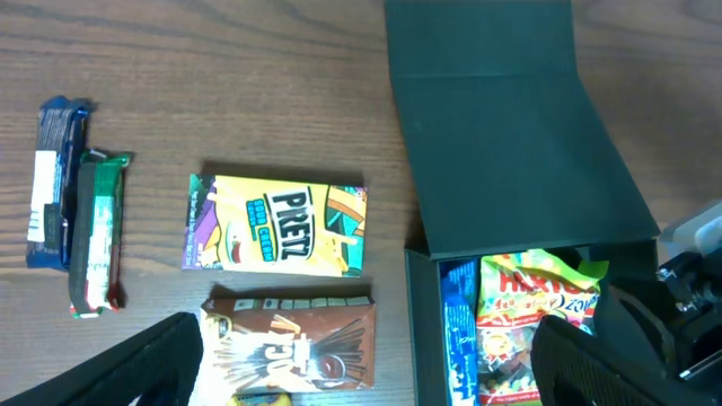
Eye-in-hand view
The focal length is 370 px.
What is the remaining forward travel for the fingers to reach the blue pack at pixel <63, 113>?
Close to 0.227 meters.
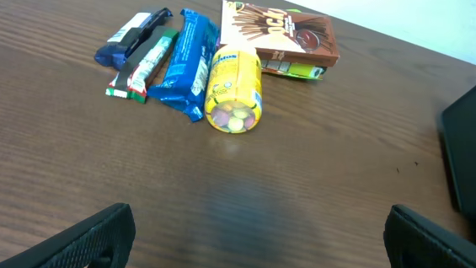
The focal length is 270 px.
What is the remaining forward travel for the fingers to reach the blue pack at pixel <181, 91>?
Close to 0.176 meters.
